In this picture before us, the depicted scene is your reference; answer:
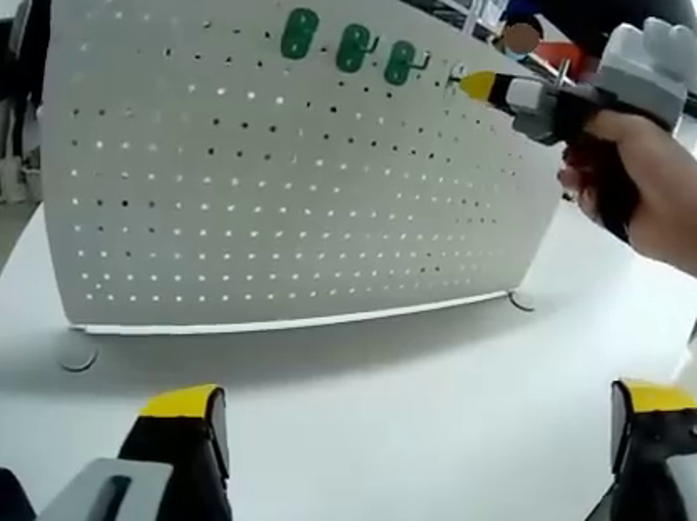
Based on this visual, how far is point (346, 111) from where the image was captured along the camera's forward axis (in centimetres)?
30.4

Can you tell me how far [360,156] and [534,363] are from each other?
0.380 meters

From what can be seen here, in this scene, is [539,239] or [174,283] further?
[539,239]

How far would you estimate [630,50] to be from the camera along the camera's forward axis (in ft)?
0.454

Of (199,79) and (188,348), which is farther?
(188,348)

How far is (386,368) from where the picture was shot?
40.1 centimetres

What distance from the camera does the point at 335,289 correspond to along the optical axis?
1.392ft

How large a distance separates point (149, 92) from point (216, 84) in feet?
0.189

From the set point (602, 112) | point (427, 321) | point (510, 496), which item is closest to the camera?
point (602, 112)

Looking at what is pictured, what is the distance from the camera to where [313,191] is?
33.9cm

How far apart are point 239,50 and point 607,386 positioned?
24.99 inches

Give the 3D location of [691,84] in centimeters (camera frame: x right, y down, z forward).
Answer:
(20.6, -10.5, 11.8)

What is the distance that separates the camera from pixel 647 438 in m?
0.058

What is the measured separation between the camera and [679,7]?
4.773ft

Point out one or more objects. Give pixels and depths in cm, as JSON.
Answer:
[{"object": "worktop", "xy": [381, 391], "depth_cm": 36.9}]

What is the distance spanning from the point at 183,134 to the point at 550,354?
0.560m

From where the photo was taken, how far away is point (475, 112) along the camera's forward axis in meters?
0.359

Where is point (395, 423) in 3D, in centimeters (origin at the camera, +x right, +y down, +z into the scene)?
(4.1, 16.8, 33.4)
